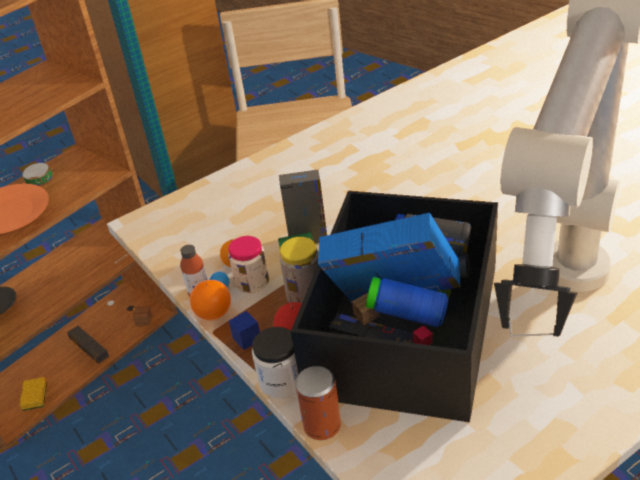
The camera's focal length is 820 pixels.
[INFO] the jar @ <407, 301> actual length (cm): 13
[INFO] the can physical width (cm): 6
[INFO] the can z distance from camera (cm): 133
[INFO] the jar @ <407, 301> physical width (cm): 6
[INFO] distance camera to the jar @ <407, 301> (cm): 140
